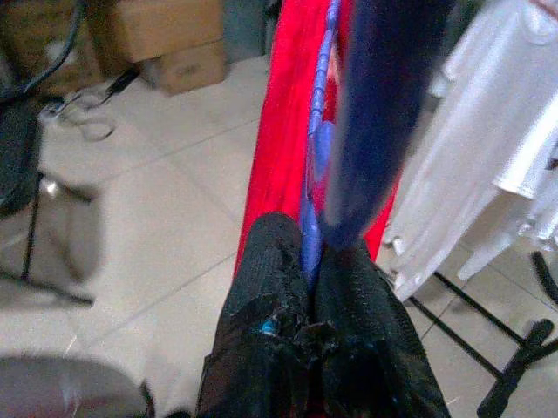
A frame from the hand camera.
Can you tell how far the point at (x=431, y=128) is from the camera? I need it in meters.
Approximately 0.863 meters.
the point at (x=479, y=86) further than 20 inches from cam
Yes
